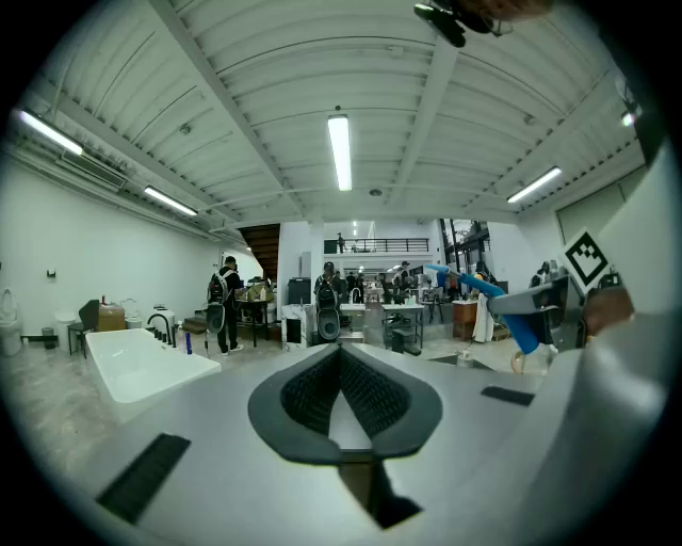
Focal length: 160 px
Looking through the camera, point (240, 335) is about 10 ft away.
Of point (215, 187) and point (207, 214), the shallower in depth is point (215, 187).
Measured from the camera, point (476, 208) is 10 ft away.
Of point (425, 187) and point (360, 210), the one farther from the camera is point (360, 210).
Point (425, 187) and point (207, 214) are 15 ft apart.
Seen from the camera, point (323, 215) lies at a depth of 11 ft.
